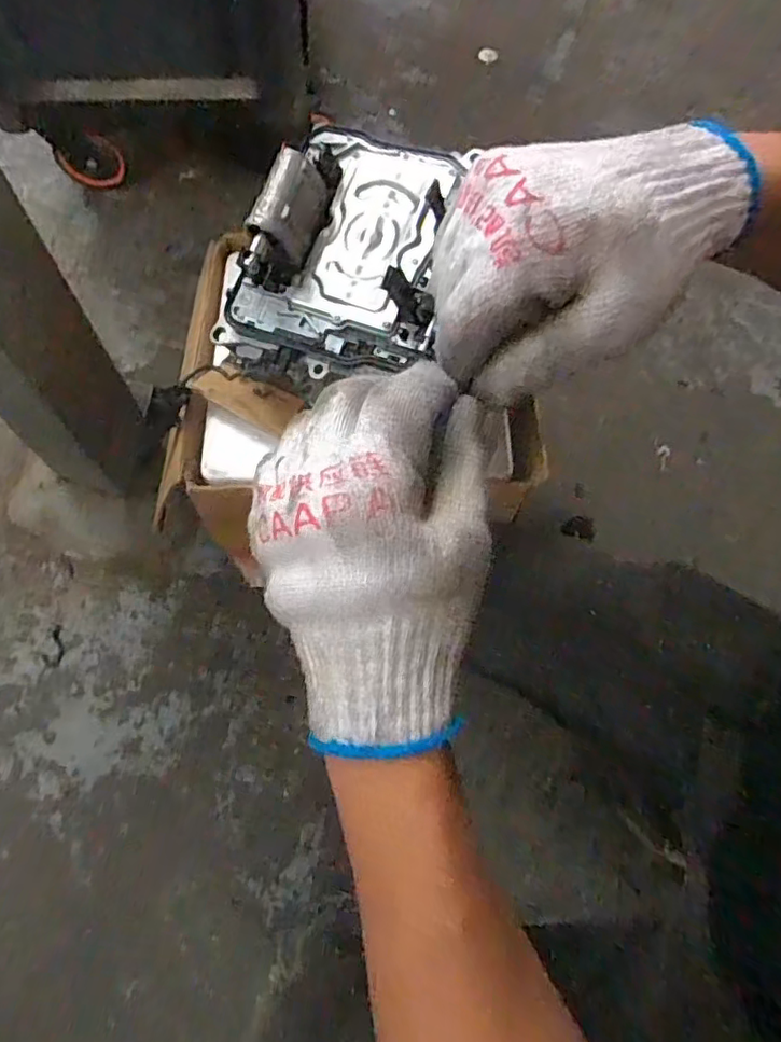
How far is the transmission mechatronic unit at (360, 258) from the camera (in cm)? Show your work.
Endpoints: (367, 133), (310, 391)
True size ≈ 20.5 cm
Apparent size = √((367 − 310)² + (391 − 133)²) = 264 px
Focal length ≈ 640 px
Depth = focal length × true size ÷ apparent size = 640 × 20.5 ÷ 264 = 49.7 cm
